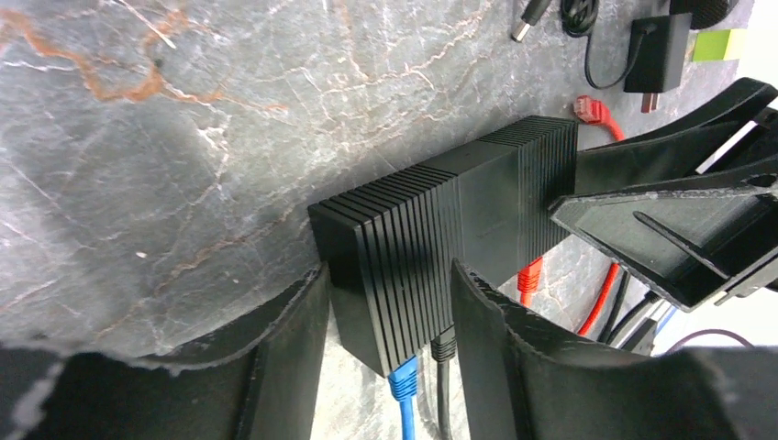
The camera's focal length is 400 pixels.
Q1. The black plug near column 443, row 346 sits on which side of the fingers, left or right?
A1. right

Q2. The blue plug near column 403, row 386, left or right of the fingertips, and how much, in mm? Positive means right.
A2. 5

